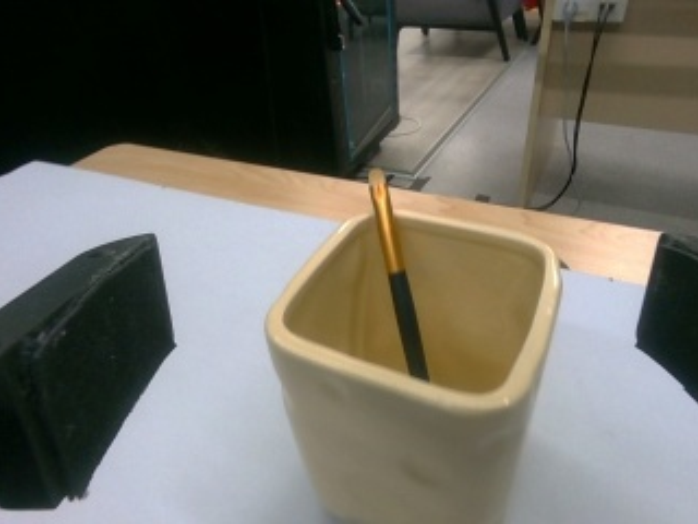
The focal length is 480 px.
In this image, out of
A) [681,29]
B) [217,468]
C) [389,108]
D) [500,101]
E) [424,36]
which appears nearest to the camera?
[217,468]

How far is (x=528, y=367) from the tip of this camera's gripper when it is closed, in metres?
0.043

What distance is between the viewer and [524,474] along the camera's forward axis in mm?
215

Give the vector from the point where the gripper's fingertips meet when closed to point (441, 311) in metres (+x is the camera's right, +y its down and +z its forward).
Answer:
(0.027, 0.015, 0.093)

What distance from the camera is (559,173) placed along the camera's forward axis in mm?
1744

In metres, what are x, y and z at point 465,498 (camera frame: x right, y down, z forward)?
(0.036, 0.074, 0.146)

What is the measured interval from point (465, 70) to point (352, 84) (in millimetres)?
1477

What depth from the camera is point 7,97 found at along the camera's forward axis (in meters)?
1.076

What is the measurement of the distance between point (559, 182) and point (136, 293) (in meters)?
1.851

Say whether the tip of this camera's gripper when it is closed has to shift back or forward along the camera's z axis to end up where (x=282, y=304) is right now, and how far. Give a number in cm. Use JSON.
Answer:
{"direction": "forward", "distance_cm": 4.4}

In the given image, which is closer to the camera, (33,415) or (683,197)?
(33,415)

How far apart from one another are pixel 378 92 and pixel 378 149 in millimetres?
250

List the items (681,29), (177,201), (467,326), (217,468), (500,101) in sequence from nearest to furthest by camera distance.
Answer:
(467,326) → (217,468) → (177,201) → (681,29) → (500,101)

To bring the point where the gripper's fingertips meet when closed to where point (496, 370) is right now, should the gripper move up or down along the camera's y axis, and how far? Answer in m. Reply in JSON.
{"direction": "down", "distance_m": 0.040}

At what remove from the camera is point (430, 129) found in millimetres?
2181

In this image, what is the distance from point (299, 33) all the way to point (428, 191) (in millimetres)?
716

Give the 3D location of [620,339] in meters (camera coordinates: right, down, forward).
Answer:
(0.160, 0.045, 0.270)

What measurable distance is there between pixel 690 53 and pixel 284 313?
1.423 meters

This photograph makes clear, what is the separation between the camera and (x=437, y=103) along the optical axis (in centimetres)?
244.1

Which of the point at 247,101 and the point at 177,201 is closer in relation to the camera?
the point at 177,201

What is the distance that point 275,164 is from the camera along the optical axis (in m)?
1.483

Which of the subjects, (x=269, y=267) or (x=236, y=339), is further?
(x=269, y=267)

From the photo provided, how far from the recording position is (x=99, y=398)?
2.80 inches

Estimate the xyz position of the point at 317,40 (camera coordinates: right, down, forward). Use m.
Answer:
(-0.085, -0.610, 1.305)

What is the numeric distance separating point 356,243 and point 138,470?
161 mm

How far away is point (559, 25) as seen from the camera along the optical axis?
1227 mm

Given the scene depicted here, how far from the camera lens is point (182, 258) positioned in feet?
1.230
